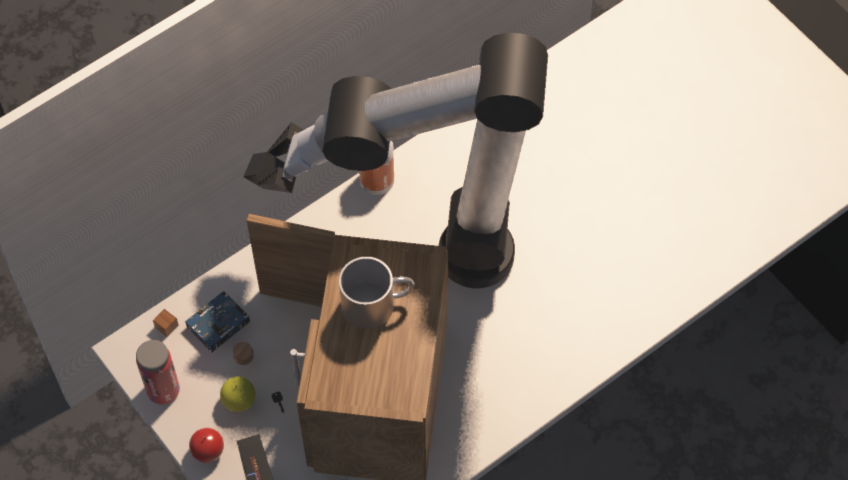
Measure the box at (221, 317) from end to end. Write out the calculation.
Actual size ~ 9.4 cm
Endpoints: (197, 337), (237, 305)
Apparent size = sqrt((237 - 197)**2 + (337 - 305)**2) = 51 px
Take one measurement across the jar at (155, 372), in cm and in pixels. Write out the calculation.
Actual size ~ 5.8 cm
Endpoints: (141, 377), (173, 366)
Apparent size = sqrt((173 - 141)**2 + (377 - 366)**2) = 34 px
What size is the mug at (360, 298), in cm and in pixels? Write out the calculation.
Actual size ~ 10.9 cm
Endpoints: (345, 318), (387, 267)
Apparent size = sqrt((387 - 345)**2 + (318 - 267)**2) = 66 px
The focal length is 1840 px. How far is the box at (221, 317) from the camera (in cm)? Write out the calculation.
Depth = focal length * actual size / apparent size = 1840 * 9.4 / 51 = 339.1 cm
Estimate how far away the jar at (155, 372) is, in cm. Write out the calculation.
Depth = focal length * actual size / apparent size = 1840 * 5.8 / 34 = 313.9 cm
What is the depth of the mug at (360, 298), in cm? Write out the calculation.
Depth = focal length * actual size / apparent size = 1840 * 10.9 / 66 = 303.9 cm
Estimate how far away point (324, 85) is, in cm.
390.5
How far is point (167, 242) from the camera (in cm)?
396.6
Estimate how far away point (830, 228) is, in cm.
404.4
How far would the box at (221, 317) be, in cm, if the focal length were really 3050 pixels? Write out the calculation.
Depth = focal length * actual size / apparent size = 3050 * 9.4 / 51 = 562.2 cm
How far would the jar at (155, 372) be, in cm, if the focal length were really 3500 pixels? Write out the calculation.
Depth = focal length * actual size / apparent size = 3500 * 5.8 / 34 = 597.1 cm
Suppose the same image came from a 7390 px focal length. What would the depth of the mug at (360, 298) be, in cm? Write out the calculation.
Depth = focal length * actual size / apparent size = 7390 * 10.9 / 66 = 1220.5 cm
